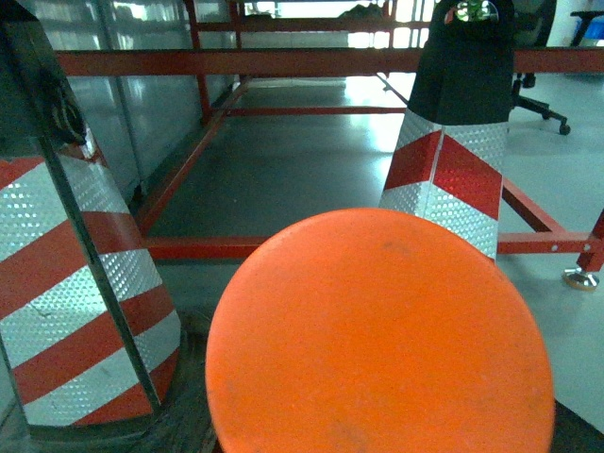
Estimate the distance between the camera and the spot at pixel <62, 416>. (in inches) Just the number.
22.0
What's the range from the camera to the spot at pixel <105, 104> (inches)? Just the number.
45.1
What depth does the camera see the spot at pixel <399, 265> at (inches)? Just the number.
2.9
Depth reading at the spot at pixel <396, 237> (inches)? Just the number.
2.9
